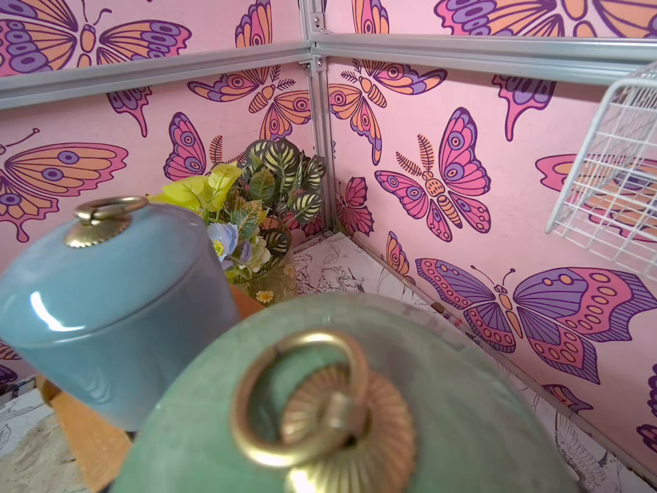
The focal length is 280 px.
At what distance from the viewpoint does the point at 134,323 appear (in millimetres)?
99

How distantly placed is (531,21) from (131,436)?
17.74 inches

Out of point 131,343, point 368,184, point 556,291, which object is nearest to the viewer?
point 131,343

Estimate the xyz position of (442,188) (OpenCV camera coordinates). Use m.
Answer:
(0.187, -0.089, 0.445)

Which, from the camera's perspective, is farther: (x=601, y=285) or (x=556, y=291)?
(x=556, y=291)

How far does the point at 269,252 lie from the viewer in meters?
0.449

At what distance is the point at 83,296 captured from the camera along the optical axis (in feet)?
0.316

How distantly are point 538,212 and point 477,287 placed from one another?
0.523 feet

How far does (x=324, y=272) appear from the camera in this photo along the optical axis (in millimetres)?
626

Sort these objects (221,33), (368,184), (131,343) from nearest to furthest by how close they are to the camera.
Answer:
1. (131,343)
2. (221,33)
3. (368,184)

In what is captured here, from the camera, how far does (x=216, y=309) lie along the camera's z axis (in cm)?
13.0

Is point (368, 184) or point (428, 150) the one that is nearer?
point (428, 150)

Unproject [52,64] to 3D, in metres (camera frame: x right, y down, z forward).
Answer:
(-0.372, -0.229, 0.387)

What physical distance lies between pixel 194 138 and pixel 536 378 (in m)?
0.699

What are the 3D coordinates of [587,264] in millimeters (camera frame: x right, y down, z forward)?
(310, 20, 315)

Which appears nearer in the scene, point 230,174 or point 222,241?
point 222,241

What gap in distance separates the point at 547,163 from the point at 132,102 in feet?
1.957

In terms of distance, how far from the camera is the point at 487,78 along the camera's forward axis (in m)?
0.330

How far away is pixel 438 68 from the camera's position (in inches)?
14.84

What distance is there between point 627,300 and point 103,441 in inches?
18.57

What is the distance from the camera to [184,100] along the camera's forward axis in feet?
1.599

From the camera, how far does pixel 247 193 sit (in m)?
0.475

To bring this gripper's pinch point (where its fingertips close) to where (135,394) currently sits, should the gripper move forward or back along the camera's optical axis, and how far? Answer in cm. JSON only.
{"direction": "forward", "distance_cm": 1.9}

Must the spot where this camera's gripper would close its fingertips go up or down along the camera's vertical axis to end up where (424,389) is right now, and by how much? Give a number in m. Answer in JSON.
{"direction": "up", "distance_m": 0.017}

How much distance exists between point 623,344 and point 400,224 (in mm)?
355

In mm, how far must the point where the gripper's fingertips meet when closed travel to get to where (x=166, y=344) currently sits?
71

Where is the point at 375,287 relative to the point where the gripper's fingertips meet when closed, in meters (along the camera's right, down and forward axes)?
(0.094, 0.031, 0.484)
